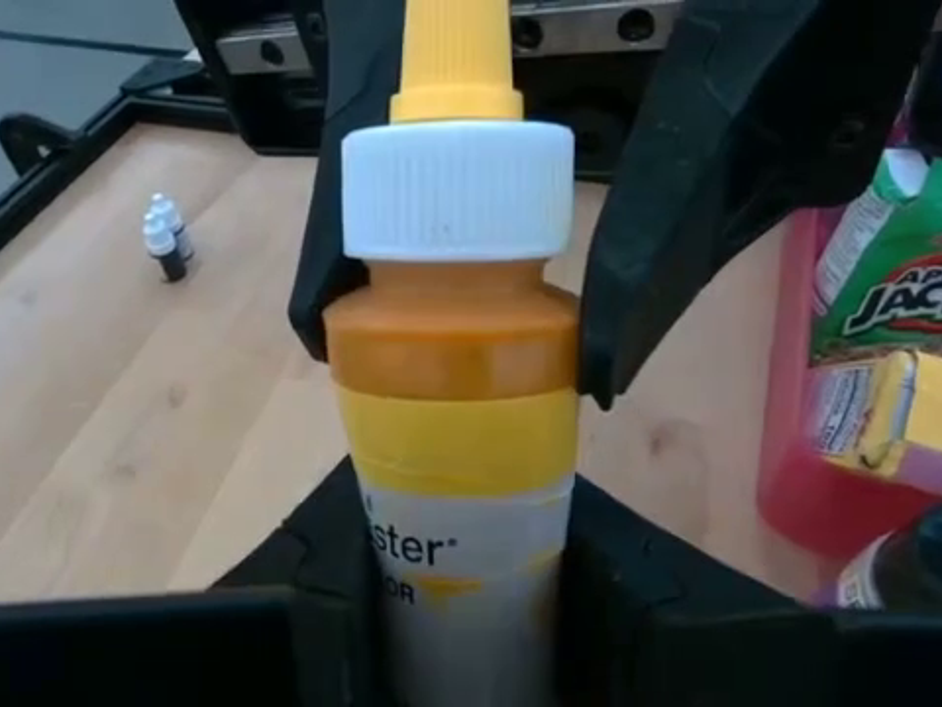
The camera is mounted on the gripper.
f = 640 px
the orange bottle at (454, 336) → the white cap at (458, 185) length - 1.5 cm.
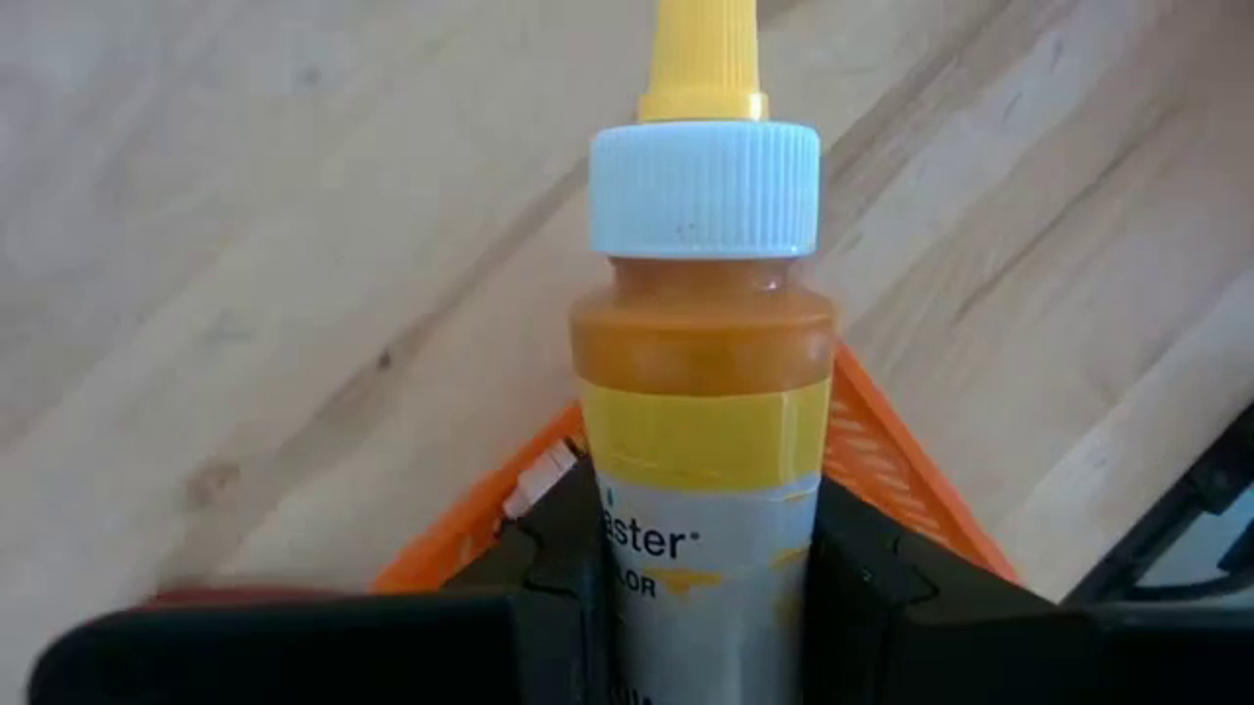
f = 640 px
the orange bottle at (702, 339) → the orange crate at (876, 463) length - 11.4 cm.
